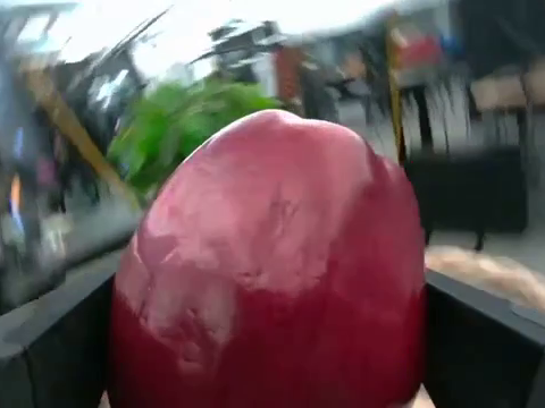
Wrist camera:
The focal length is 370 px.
**Question:** How far are the gripper fingertips from the glossy red pepper at (268,313) in cm?
**Answer:** 4.2cm

